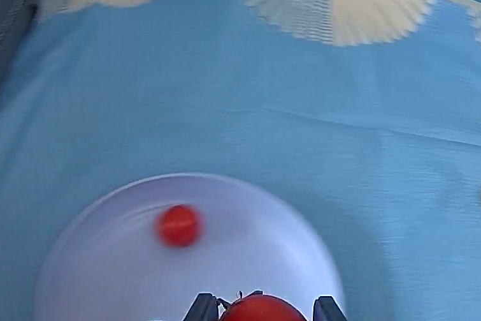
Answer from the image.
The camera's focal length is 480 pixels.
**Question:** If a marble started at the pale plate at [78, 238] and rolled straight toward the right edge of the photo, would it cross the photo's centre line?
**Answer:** yes

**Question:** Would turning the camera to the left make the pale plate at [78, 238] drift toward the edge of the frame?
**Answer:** no

